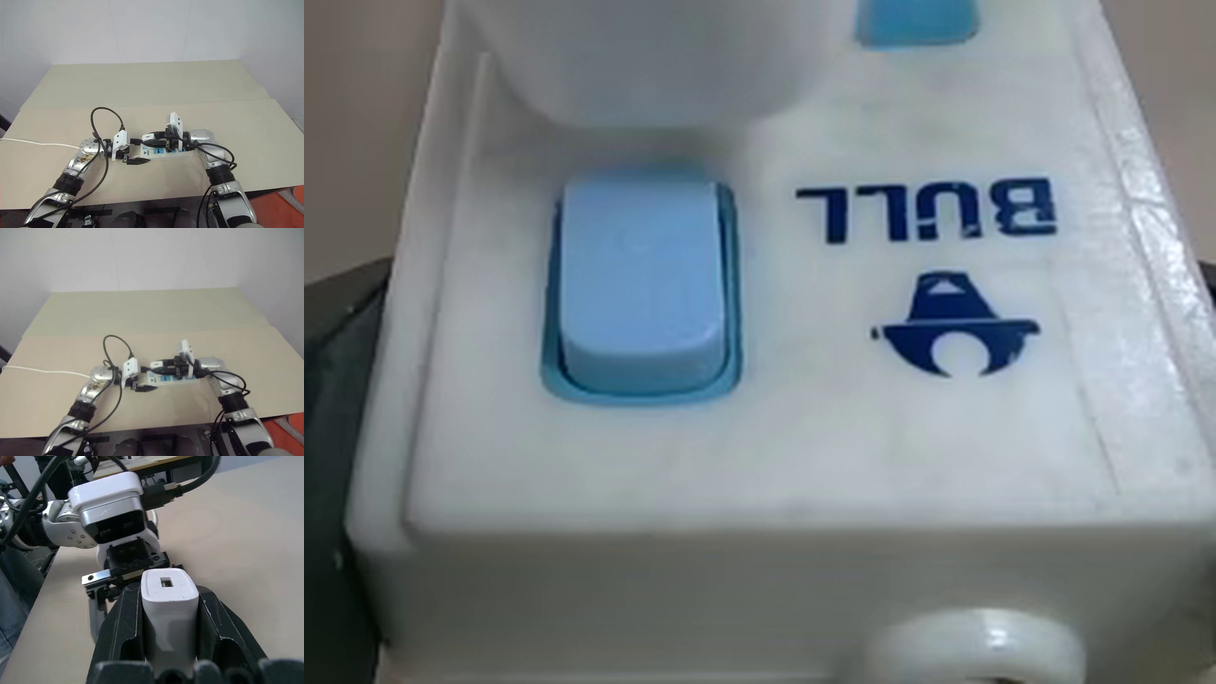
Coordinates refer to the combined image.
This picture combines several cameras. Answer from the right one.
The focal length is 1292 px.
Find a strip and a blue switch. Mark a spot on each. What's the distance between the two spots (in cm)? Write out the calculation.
Strip: pixel (980, 373), depth: about 8.3 cm
Blue switch: pixel (644, 281), depth: about 8.5 cm
Gap in the image plane: about 2.2 cm
Depth gap = 8.5 - 8.3 = 0.2 cm
Distance = sqrt(gap in the image plane^2 + depth gap^2) = sqrt(2.2^2 + 0.2^2) = 2.2 cm
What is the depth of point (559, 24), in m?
0.073
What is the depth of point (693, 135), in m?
0.098
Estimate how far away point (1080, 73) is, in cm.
10.3
